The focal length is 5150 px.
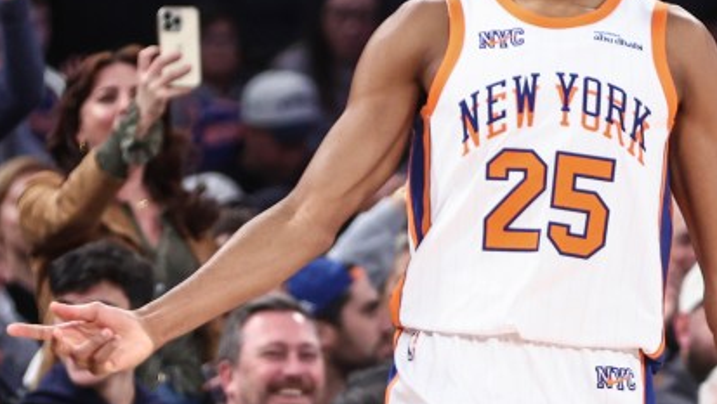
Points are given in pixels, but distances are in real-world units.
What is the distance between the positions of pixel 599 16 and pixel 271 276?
750 millimetres

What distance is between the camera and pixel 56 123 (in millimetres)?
14871

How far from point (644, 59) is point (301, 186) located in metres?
0.60

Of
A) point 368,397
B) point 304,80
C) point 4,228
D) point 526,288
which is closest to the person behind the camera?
point 526,288

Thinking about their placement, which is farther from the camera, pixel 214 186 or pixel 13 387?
pixel 214 186

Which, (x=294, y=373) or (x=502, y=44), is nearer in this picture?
(x=502, y=44)

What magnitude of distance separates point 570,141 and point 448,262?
10.7 inches

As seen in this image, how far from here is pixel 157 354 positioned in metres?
14.8

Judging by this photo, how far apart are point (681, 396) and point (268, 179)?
4.57 m

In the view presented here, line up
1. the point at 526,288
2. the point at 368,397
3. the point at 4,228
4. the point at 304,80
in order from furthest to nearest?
the point at 304,80, the point at 4,228, the point at 368,397, the point at 526,288

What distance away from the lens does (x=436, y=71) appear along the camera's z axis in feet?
27.0

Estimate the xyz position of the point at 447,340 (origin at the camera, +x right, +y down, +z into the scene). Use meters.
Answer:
(0.14, 0.22, 8.09)

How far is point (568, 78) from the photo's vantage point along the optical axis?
8.17 m

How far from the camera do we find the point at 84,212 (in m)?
13.8

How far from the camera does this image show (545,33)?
8.27 m

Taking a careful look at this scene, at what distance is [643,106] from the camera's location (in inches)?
324

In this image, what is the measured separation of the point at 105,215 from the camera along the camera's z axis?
47.5 ft

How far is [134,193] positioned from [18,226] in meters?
1.23

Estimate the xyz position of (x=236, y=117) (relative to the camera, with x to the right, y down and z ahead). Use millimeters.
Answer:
(-472, -331, 20053)

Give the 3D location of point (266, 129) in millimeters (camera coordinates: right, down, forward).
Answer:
(-346, -274, 19399)

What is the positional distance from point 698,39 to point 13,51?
568 centimetres

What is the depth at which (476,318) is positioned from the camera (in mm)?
8016

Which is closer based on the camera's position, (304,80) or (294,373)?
(294,373)
